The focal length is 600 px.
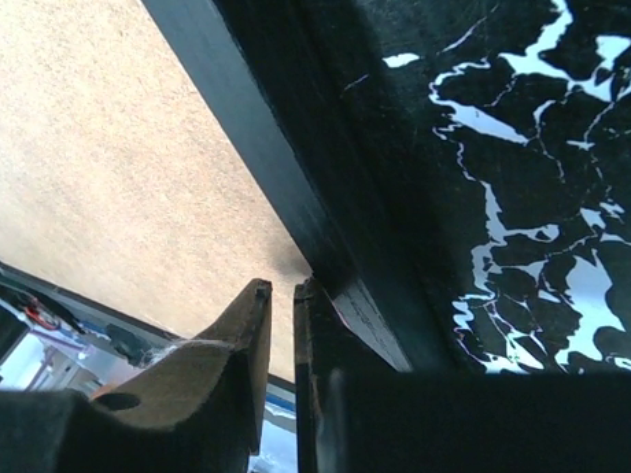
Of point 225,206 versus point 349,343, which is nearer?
point 349,343

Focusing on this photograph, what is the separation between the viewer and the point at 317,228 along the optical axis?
0.428 feet

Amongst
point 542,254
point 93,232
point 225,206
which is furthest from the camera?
point 93,232

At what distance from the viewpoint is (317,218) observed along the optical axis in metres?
0.127

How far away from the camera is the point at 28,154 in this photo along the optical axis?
7.97 inches

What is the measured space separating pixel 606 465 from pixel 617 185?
70mm

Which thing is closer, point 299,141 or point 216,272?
point 299,141

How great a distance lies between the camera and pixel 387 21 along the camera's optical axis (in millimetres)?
88

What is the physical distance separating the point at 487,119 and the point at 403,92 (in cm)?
1.4

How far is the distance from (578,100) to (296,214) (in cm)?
6.5

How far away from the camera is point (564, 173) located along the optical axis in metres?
0.094

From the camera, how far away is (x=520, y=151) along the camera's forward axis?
0.095 metres

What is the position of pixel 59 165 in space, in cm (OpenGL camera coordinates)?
(-8.4, 2.4, -19.4)

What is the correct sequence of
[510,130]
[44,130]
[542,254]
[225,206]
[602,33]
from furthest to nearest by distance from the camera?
1. [44,130]
2. [225,206]
3. [542,254]
4. [510,130]
5. [602,33]

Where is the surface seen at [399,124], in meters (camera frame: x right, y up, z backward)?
(0.015, 0.020, -0.104)

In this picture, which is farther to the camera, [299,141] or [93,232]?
[93,232]

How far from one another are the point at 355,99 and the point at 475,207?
31mm

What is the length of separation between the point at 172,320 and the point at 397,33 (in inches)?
8.96

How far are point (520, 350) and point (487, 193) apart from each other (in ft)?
0.195

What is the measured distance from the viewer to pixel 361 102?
105 millimetres

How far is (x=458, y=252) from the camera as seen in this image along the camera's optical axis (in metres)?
0.128

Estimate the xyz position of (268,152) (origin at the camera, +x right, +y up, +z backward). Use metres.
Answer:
(-0.009, 0.016, -0.115)

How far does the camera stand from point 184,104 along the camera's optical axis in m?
0.124
